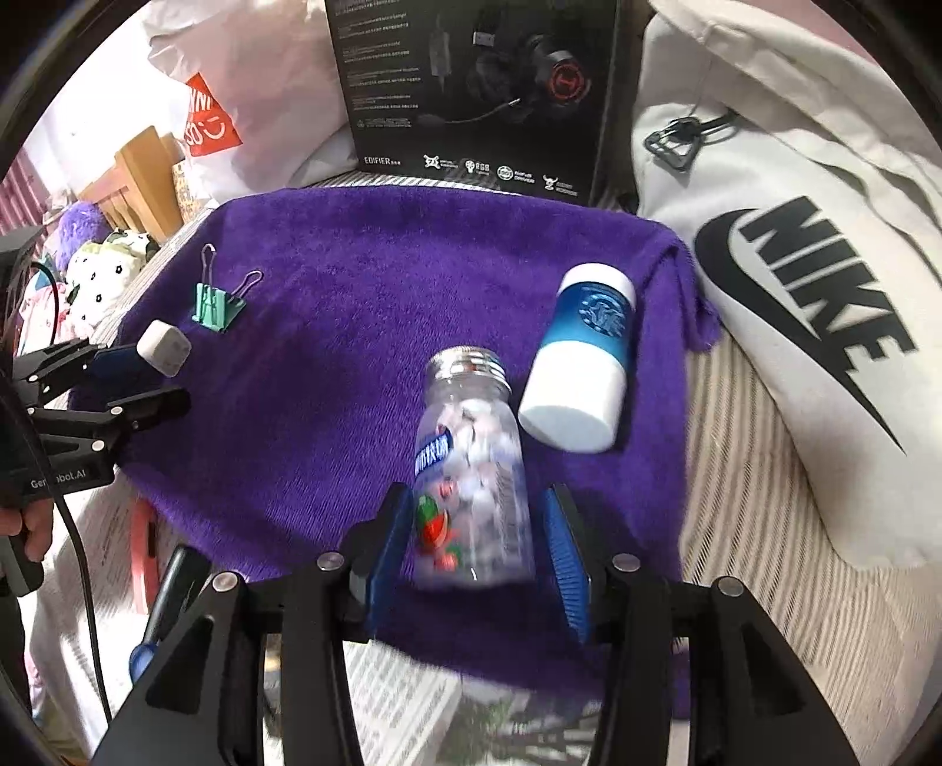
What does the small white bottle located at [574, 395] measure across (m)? 0.034 m
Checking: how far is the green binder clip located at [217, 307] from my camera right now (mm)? 174 mm
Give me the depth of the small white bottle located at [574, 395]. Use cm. 11.3 cm
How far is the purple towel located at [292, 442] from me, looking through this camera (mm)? 144 mm
